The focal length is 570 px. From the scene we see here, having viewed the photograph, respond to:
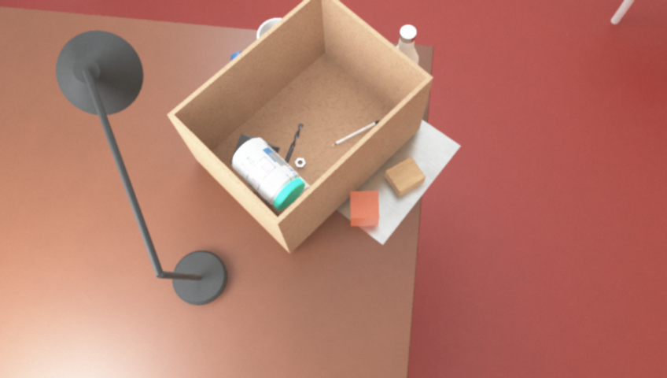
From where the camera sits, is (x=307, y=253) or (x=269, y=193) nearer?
(x=269, y=193)

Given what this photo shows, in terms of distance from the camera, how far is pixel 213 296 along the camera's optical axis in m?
1.145

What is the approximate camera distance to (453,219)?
1921 mm

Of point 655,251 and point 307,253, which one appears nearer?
point 307,253

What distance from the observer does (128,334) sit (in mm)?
1142

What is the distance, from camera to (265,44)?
1125 millimetres

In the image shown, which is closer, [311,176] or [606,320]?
[311,176]

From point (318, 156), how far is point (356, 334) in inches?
15.31

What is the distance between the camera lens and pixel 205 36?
137.3 centimetres

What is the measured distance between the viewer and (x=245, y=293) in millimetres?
1163

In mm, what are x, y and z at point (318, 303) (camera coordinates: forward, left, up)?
(1152, 31, -231)

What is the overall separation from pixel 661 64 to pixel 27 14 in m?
2.078

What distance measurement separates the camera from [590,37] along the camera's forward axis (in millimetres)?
2144

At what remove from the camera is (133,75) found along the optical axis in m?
0.958

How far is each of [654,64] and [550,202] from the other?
0.692 m

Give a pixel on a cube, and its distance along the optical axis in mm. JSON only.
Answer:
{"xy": [364, 208], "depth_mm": 1157}

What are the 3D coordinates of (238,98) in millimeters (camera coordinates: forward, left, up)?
(1193, 198, 190)

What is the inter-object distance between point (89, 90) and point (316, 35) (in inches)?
21.32
